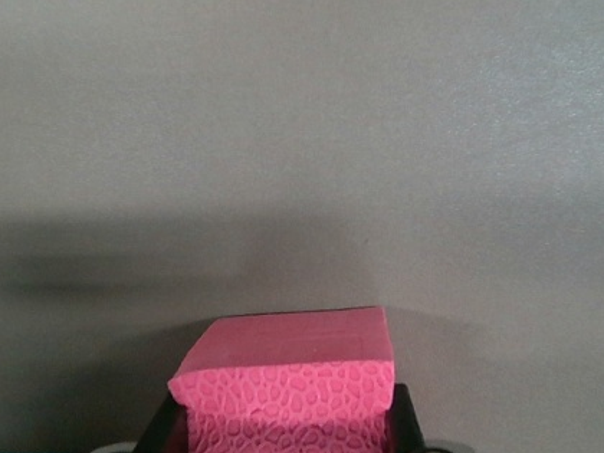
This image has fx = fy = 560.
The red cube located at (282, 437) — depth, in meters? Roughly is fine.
It's 0.14 meters away.

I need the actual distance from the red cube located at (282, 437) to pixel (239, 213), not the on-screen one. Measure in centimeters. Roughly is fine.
8 centimeters

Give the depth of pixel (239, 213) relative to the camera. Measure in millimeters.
Somewhere near 201 millimeters.

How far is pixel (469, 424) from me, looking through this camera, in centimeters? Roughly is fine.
Approximately 20 centimeters.

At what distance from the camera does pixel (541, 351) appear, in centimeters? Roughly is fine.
Around 20 centimeters.

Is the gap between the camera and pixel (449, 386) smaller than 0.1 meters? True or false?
false

